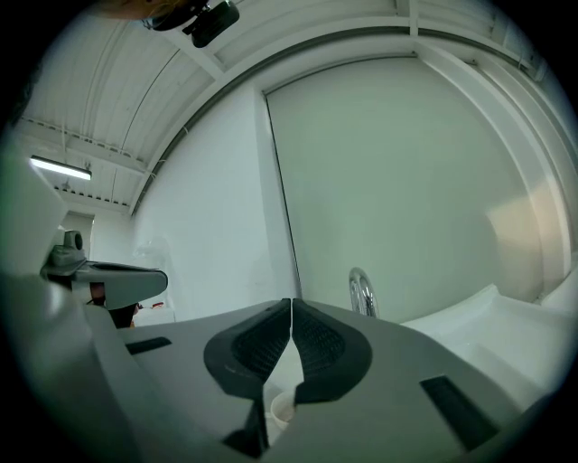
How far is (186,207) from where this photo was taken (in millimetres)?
800

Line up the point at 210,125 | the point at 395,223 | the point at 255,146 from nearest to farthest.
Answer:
1. the point at 395,223
2. the point at 255,146
3. the point at 210,125

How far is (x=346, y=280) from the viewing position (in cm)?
49.7

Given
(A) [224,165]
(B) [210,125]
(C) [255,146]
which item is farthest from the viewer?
(B) [210,125]

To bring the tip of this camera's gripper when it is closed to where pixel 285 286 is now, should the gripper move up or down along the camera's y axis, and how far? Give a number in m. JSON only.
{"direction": "down", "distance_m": 0.166}

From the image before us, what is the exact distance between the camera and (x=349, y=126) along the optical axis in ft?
1.926

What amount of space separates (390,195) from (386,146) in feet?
0.853

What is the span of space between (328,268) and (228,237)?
0.450m

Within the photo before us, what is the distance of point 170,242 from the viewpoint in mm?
860

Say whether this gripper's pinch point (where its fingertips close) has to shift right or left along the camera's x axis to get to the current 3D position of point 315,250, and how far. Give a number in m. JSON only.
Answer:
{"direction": "right", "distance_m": 0.117}

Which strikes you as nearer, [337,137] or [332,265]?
[332,265]

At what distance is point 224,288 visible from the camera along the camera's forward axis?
0.548 meters

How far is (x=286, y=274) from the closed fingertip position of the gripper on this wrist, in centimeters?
45.3

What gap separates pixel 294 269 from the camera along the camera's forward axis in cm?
59.1

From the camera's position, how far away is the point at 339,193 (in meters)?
0.566

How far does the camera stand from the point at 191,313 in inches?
25.67

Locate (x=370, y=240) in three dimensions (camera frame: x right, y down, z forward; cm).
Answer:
(31.6, 3.7, 48.6)

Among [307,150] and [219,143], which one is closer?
[307,150]

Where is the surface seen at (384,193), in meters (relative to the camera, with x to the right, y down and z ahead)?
(0.389, -0.151, 0.486)

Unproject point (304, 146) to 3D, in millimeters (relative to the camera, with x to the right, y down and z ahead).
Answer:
(83, -465, 677)

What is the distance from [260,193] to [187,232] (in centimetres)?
59.5

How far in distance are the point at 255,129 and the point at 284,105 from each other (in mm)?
454

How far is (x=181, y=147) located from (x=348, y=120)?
1.655 m

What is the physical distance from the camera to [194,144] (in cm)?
96.8

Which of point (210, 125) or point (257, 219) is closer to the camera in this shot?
point (257, 219)

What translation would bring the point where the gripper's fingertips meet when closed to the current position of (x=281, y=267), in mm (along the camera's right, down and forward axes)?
(-26, 90, 416)

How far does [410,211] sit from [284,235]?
0.541 metres
